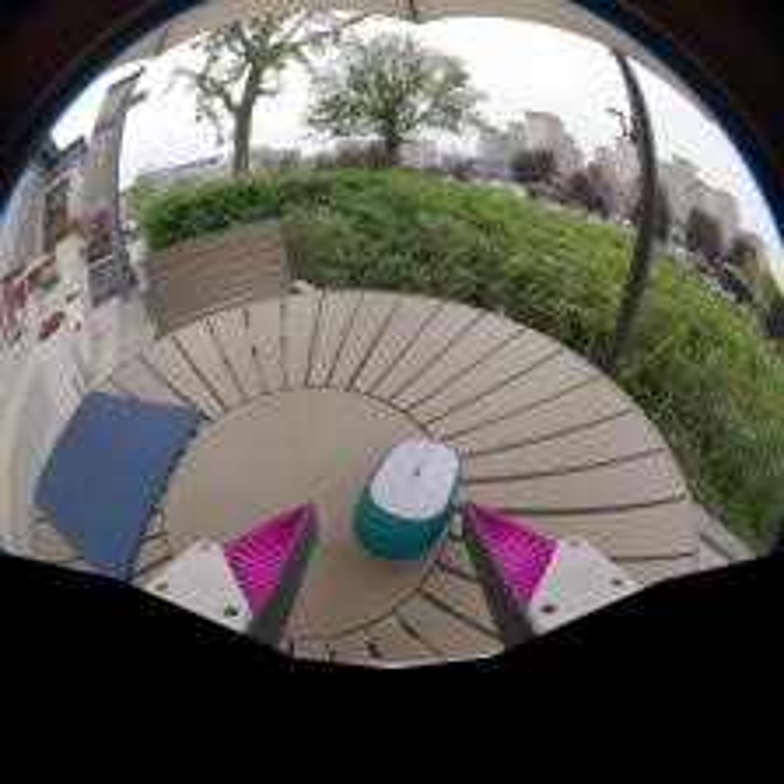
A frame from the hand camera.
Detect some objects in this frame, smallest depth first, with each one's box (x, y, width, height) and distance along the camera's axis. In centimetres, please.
teal and white computer mouse: [354, 438, 108, 122], 17.9 cm
brown slatted chair: [147, 220, 154, 116], 73.7 cm

